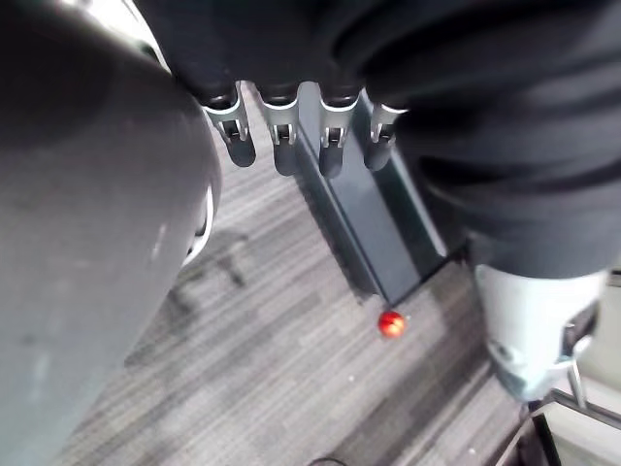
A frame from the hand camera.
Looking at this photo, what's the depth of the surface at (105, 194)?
6.9 centimetres
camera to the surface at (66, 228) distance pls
6.0 centimetres
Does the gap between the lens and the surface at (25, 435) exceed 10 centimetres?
No
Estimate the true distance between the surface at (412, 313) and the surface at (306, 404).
35.0 centimetres
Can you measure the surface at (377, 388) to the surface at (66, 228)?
79.7 centimetres
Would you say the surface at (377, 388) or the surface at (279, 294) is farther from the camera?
The surface at (377, 388)
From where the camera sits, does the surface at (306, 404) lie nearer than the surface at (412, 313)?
Yes
